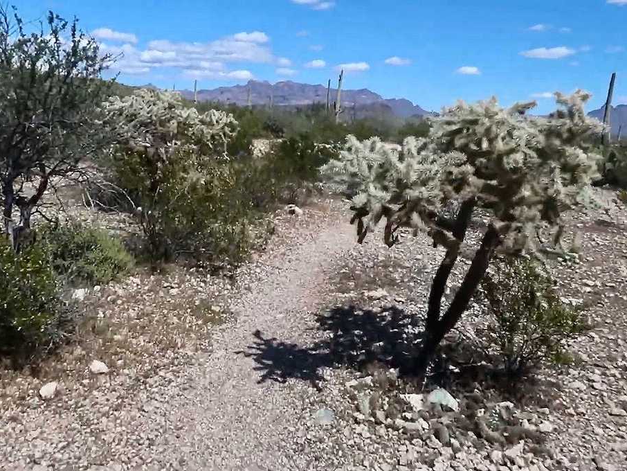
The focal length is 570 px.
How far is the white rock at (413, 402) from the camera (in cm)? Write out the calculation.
Edges: (400, 398), (423, 398)
True span ~ 18.6 cm
Apparent span = 423 - 400 = 23 px
Distance from the camera = focal length * true span / apparent span = 570 * 18.6 / 23 = 461.0 cm
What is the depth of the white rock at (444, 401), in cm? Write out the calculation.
Edges: (425, 398), (459, 408)
True span ~ 27.7 cm
Apparent span = sqrt((459 - 425)**2 + (408 - 398)**2) = 35 px
Distance from the camera = focal length * true span / apparent span = 570 * 27.7 / 35 = 451.1 cm
